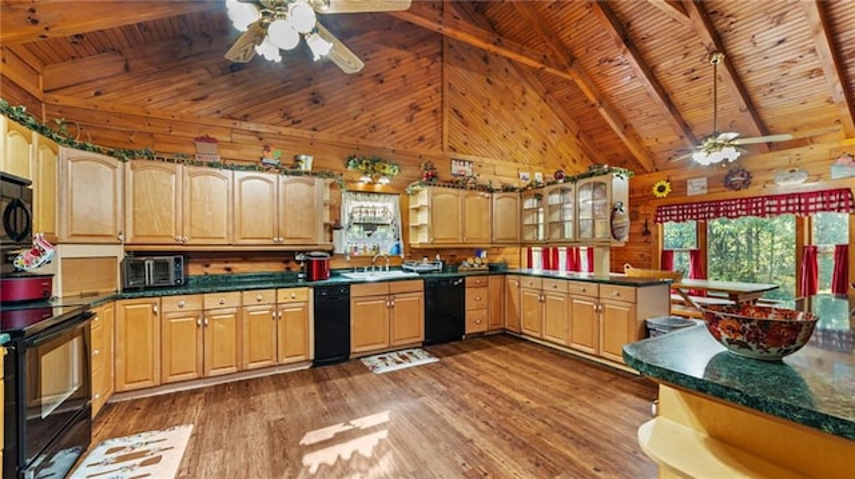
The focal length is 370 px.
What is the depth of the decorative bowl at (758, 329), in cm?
112.6
